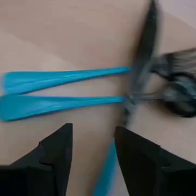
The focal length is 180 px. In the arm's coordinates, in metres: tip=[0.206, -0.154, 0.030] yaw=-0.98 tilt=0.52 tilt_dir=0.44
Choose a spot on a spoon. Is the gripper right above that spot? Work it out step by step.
Spoon: pixel (184, 95)
Spot straight below the gripper: (86, 127)
Offset right in the picture ≈ 0.087 m
Offset up in the picture ≈ 0.029 m
Picture right, in the arm's axes = (cos(yaw), sin(yaw)) = (cos(-0.98), sin(-0.98)) = (0.557, -0.830)
Picture up, in the arm's axes = (-sin(yaw), cos(yaw)) = (0.830, 0.557)
Move = offset right × picture right + offset up × picture up = 0.087 × (0.557, -0.830) + 0.029 × (0.830, 0.557) = (0.073, -0.056) m
Target = tip + move = (0.206, -0.154) + (0.073, -0.056) = (0.279, -0.210) m
Length of the move = √(0.073² + (-0.056)²) = 0.092 m
Lined up (within 0.02 m)? 0.092 ≥ 0.02, so no
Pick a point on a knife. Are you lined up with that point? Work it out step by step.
Knife: pixel (142, 60)
Spot straight below the gripper: (86, 127)
Offset right in the picture ≈ 0.050 m
Offset up in the picture ≈ 0.059 m
Picture right, in the arm's axes = (cos(yaw), sin(yaw)) = (cos(-0.98), sin(-0.98)) = (0.557, -0.830)
Picture up, in the arm's axes = (-sin(yaw), cos(yaw)) = (0.830, 0.557)
Move = offset right × picture right + offset up × picture up = 0.050 × (0.557, -0.830) + 0.059 × (0.830, 0.557) = (0.077, -0.009) m
Target = tip + move = (0.206, -0.154) + (0.077, -0.009) = (0.283, -0.163) m
Length of the move = √(0.077² + (-0.009)²) = 0.078 m
Lined up (within 0.02 m)? 0.078 ≥ 0.02, so no
